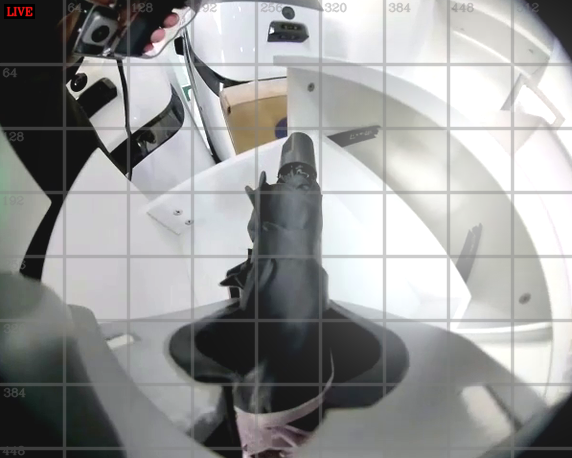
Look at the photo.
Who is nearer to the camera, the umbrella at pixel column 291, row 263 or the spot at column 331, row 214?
The umbrella at pixel column 291, row 263
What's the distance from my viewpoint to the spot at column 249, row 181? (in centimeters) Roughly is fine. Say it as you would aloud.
Twenty-three centimetres
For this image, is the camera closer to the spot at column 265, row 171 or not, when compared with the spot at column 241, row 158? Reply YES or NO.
NO
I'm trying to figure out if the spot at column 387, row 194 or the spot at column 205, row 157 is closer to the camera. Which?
The spot at column 387, row 194
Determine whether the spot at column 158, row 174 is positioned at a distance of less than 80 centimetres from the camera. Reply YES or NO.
YES
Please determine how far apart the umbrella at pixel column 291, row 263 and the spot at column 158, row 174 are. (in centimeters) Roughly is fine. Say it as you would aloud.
Sixty-seven centimetres
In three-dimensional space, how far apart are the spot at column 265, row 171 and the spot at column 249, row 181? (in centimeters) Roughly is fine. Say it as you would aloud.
Three centimetres
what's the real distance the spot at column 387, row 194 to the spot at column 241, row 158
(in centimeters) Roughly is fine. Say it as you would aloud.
Twenty-one centimetres
